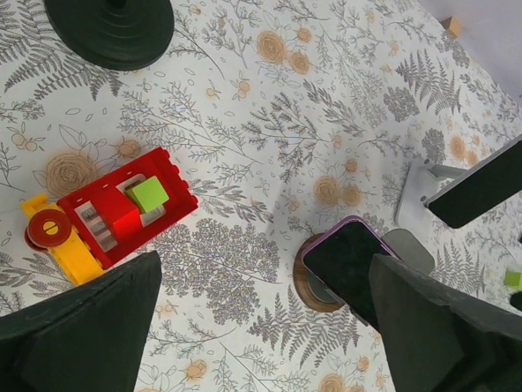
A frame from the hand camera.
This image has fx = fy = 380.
If the box drawn around the green block at pixel [148, 194] is expanded until it covers the phone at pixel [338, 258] too, which vertical edge of the box stays where it was, the right or left one?
left
With the camera's rightward direction counted as positive, is the sideways correction the gripper needs to line up with the green block at pixel [148, 194] positive or negative?
negative
With the camera's leftward direction counted as positive, is the sideways correction the gripper needs to line up with the phone negative or positive?
negative
